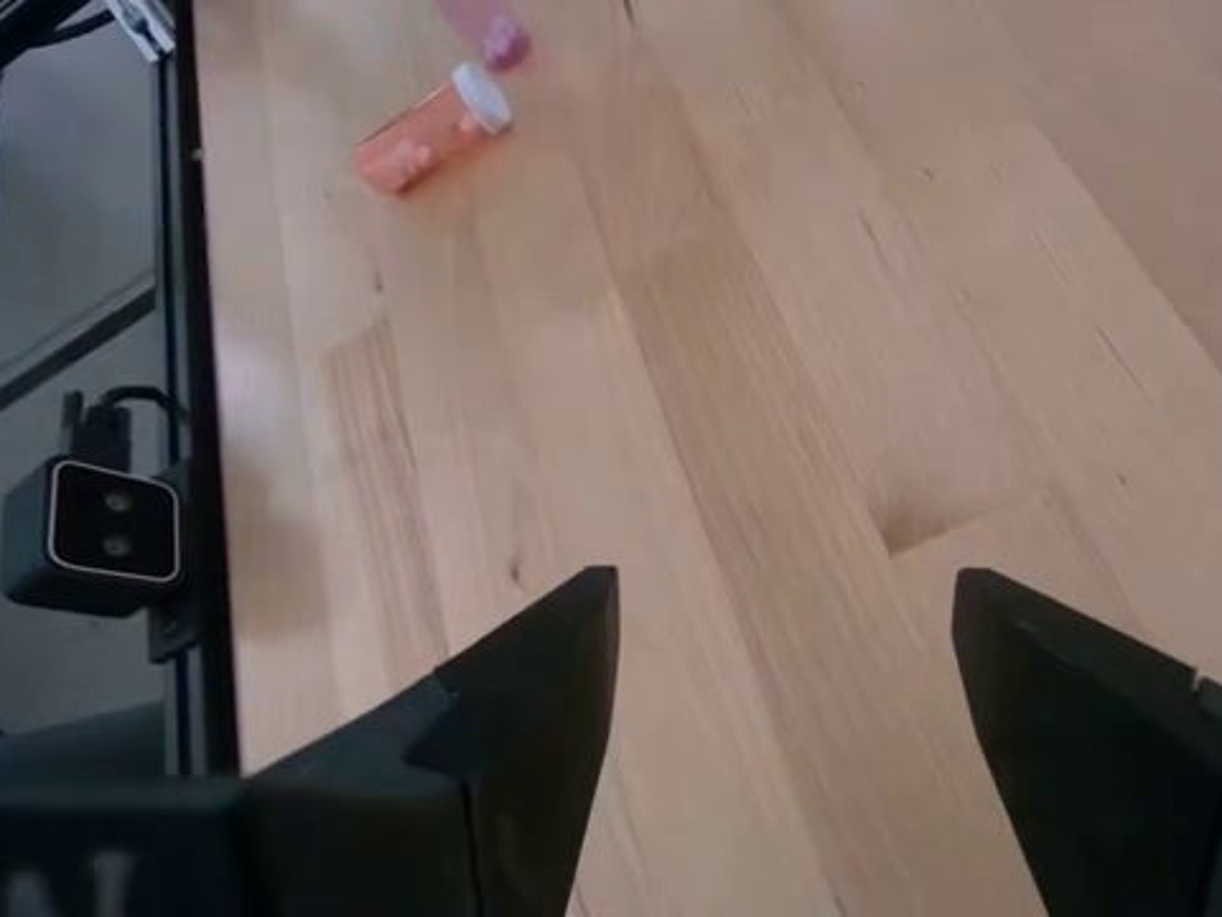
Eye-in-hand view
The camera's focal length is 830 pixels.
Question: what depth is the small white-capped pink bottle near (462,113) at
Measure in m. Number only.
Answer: 0.331

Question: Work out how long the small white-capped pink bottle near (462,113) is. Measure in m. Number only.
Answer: 0.067

